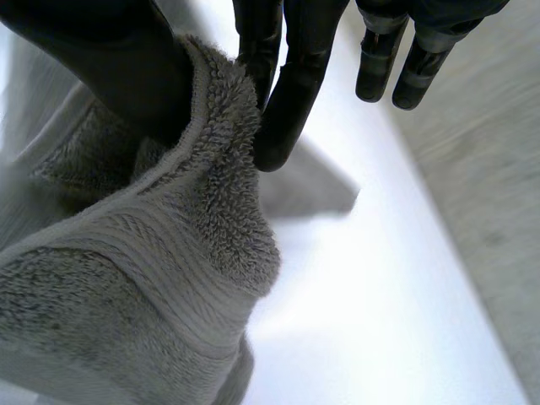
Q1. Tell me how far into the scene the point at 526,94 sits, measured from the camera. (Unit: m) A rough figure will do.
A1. Its depth is about 0.57 meters.

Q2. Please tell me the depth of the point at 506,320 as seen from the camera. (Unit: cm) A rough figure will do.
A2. The depth is 57 centimeters.

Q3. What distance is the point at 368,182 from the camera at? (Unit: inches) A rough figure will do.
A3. Maybe 21 inches.

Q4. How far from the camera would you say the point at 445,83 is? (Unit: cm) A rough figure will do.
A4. About 67 centimeters.

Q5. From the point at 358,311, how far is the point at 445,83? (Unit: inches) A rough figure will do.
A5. ~21 inches

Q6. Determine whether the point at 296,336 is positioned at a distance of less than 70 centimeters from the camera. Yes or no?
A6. Yes.

